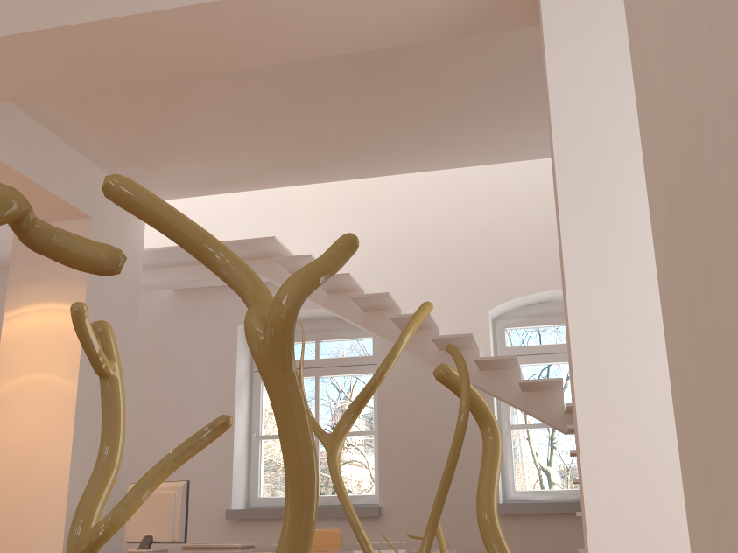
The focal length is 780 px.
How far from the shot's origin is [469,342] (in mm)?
5670

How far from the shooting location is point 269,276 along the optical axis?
6.47 m

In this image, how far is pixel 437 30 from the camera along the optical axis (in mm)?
3439

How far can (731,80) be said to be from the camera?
0.24m

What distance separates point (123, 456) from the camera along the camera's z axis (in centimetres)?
565

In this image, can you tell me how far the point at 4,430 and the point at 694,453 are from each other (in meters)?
5.59

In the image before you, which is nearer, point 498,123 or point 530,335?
point 498,123

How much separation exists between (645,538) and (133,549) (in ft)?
12.9

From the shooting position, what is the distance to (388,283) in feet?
22.7

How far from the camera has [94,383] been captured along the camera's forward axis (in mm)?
5381

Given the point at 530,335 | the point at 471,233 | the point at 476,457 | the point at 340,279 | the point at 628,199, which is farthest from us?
the point at 530,335

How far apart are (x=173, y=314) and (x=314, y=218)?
1.61 metres

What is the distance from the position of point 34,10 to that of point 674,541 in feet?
10.8

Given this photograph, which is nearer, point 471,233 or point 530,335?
point 471,233

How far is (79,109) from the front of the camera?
4.88m

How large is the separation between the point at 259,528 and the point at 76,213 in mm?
3022

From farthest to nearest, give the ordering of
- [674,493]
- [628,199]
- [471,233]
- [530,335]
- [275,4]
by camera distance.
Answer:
1. [530,335]
2. [471,233]
3. [275,4]
4. [628,199]
5. [674,493]

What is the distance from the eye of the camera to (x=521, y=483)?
8.16 m

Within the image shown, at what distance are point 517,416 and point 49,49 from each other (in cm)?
624

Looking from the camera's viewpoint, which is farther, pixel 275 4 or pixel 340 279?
pixel 340 279

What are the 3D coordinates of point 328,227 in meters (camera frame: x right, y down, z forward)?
(-0.37, -0.45, 7.21)

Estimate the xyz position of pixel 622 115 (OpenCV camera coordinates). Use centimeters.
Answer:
(88, -56, 268)

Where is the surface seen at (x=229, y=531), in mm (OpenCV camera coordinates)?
(-1187, 2179, 6620)
